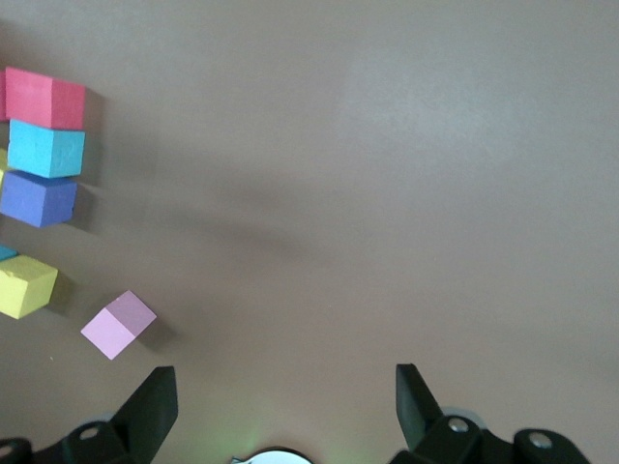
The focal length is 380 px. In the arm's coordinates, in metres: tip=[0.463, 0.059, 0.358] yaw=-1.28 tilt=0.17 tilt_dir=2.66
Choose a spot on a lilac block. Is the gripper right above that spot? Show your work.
Lilac block: at (123, 319)
Going straight down, the gripper lands at: (332, 215)
Gap right in the image ≈ -0.290 m
Gap up in the image ≈ -0.140 m
Image right, in the arm's axes = (cos(yaw), sin(yaw)) = (cos(-1.28), sin(-1.28)) = (0.287, -0.958)
Image up, in the arm's axes = (-sin(yaw), cos(yaw)) = (0.958, 0.287)
Move = gap right × image right + gap up × image up = -0.290 × (0.287, -0.958) + (-0.140) × (0.958, 0.287) = (-0.217, 0.238) m
Goal = tip + move = (0.463, 0.059) + (-0.217, 0.238) = (0.246, 0.297) m
Length of the move = √((-0.217)² + 0.238²) = 0.322 m
Lined up (within 0.02 m)? 0.322 ≥ 0.02, so no
